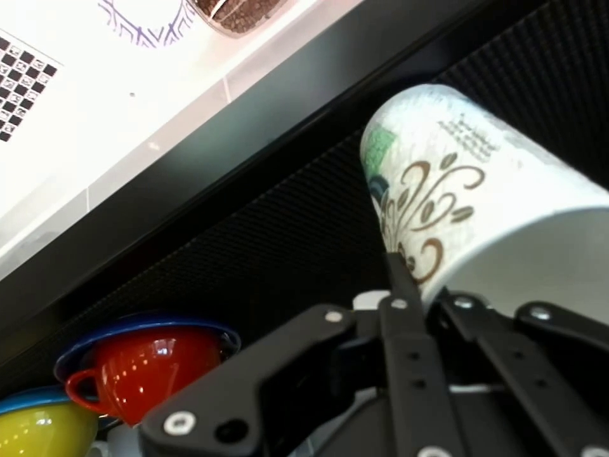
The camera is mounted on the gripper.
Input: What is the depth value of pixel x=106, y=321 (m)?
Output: 0.335
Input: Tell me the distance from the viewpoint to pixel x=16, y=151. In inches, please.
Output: 40.7
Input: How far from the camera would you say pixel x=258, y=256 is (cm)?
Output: 31.2
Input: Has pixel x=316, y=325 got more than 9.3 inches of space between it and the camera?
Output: No.
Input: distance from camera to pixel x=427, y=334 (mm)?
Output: 104
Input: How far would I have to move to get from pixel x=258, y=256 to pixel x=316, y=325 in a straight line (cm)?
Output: 20.0
